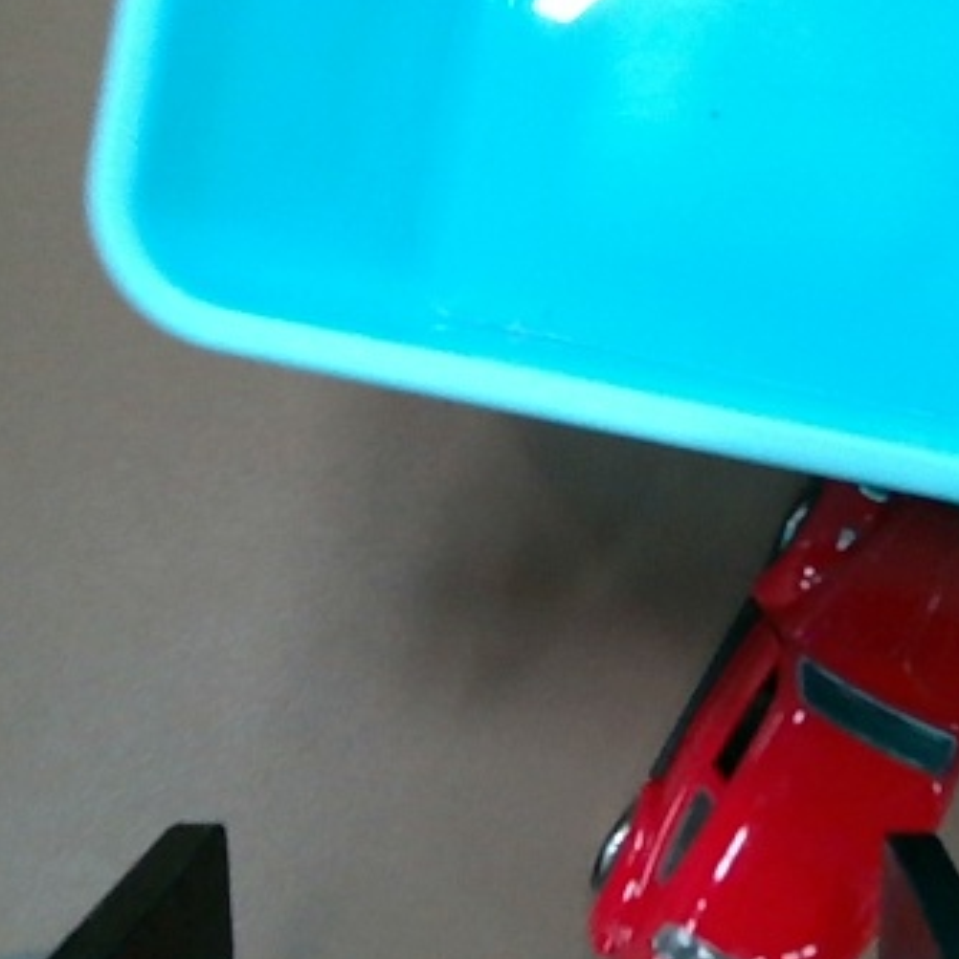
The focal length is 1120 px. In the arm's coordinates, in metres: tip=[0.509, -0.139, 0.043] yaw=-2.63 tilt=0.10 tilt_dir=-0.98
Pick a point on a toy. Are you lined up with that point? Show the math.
Toy: at (891, 618)
Where the gripper would land: (582, 755)
Offset right in the image ~ 0.056 m
Offset up in the image ~ 0.030 m
Image right, in the arm's axes = (cos(yaw), sin(yaw)) = (cos(-2.63), sin(-2.63)) = (-0.872, -0.490)
Image up, in the arm's axes = (-sin(yaw), cos(yaw)) = (0.490, -0.872)
Move = offset right * image right + offset up * image up = 0.056 * (-0.872, -0.490) + 0.030 * (0.490, -0.872) = (-0.034, -0.054) m
Target = tip + move = (0.509, -0.139) + (-0.034, -0.054) = (0.475, -0.193) m
Distance to move = sqrt((-0.034)**2 + (-0.054)**2) = 0.064 m
Lined up (within 0.02 m)? 0.064 >= 0.02, so no
